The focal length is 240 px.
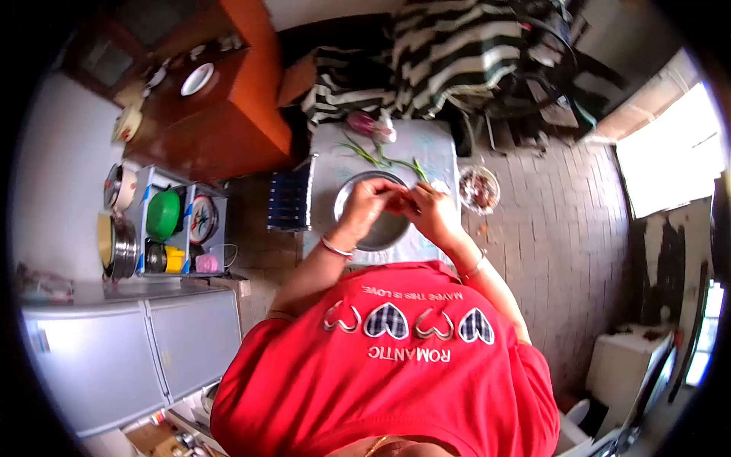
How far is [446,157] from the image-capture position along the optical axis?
3.274 ft

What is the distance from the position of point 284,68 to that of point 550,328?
95.37 inches

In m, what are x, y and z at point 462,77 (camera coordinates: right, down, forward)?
(0.315, -0.535, 0.652)

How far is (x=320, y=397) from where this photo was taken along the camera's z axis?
0.571ft

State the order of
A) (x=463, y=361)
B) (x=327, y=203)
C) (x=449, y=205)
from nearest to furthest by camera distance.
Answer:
(x=463, y=361) → (x=449, y=205) → (x=327, y=203)

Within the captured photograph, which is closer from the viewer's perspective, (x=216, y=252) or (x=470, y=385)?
(x=470, y=385)

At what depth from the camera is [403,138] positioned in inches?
40.84

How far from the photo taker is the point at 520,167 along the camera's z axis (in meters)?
1.343

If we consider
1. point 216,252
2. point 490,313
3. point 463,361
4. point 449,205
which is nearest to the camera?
point 463,361

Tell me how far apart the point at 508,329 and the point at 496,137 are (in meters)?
1.454

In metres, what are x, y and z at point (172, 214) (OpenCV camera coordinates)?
(-1.187, -0.093, 1.007)

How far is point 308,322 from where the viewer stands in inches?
9.94

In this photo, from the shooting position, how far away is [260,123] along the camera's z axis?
2.840ft

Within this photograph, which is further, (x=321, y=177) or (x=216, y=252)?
(x=216, y=252)

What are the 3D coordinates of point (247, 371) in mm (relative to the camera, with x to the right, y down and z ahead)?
(-134, 152, 191)

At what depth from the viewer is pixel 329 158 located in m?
1.037

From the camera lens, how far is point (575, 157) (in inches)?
50.12

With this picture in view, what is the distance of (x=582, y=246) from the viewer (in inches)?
48.48

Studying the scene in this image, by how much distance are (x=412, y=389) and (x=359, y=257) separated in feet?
2.649

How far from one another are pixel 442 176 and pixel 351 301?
853 millimetres

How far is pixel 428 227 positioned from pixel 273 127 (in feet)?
3.183

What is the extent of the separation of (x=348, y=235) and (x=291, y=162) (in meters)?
0.935
